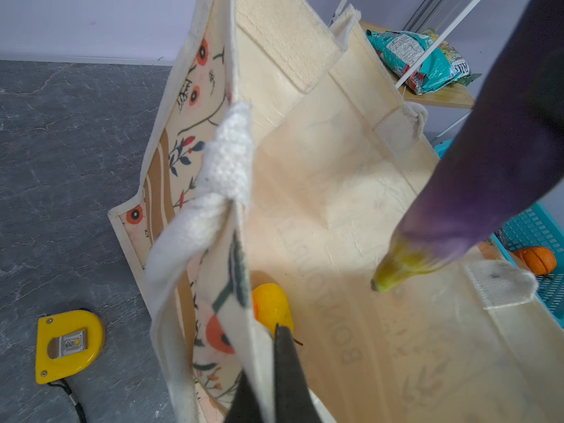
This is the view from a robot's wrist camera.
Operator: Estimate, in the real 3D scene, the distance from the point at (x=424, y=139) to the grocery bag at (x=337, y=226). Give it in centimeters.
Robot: around 11.6 centimetres
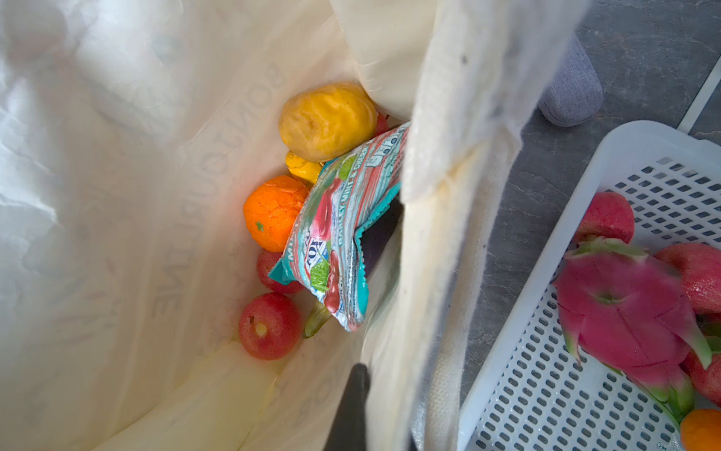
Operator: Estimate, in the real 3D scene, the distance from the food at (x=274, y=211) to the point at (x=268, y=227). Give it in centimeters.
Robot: around 1.4 centimetres
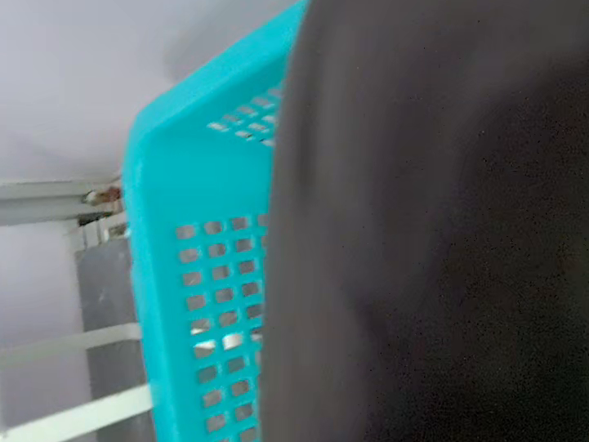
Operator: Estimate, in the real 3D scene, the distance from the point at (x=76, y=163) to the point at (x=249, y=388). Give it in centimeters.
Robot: around 30.3 centimetres
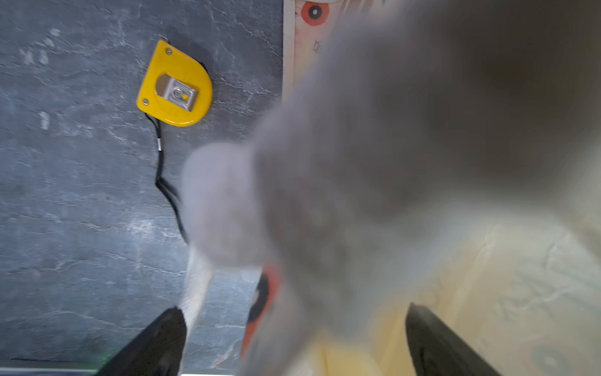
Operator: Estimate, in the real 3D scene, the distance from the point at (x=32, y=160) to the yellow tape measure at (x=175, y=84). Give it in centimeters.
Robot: around 14.3 centimetres
